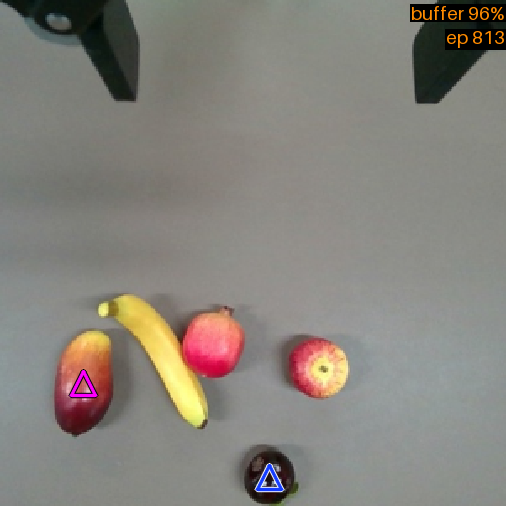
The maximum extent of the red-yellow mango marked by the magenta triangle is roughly 11.7 cm.
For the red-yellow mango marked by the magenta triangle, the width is 6.5 cm.
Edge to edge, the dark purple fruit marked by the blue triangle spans 6.3 cm.
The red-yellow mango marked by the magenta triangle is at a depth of 54.3 cm.
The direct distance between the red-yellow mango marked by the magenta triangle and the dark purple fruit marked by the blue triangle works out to 24.5 cm.
